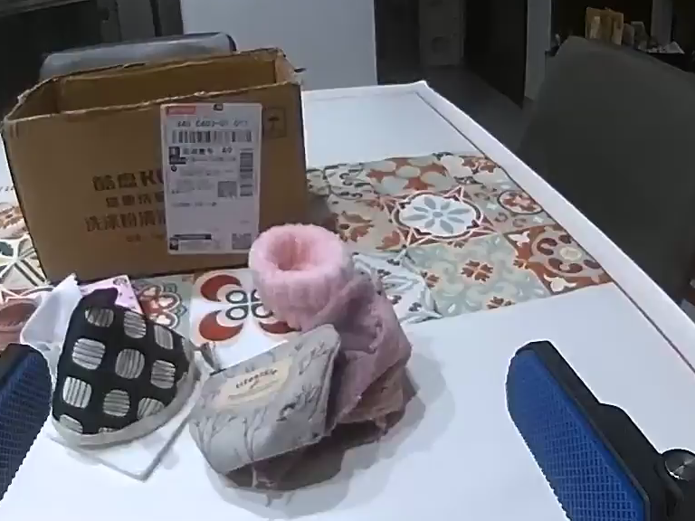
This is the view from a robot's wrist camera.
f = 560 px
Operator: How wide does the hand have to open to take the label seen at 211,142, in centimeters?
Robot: 7.2 cm
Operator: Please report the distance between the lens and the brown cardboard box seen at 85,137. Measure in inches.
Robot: 15.4 in
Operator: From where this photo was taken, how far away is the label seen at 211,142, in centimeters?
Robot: 40.5 cm
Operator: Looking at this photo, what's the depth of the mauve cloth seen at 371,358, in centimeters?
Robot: 27.6 cm
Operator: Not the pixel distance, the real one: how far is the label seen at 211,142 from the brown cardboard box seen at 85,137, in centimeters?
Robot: 9.3 cm
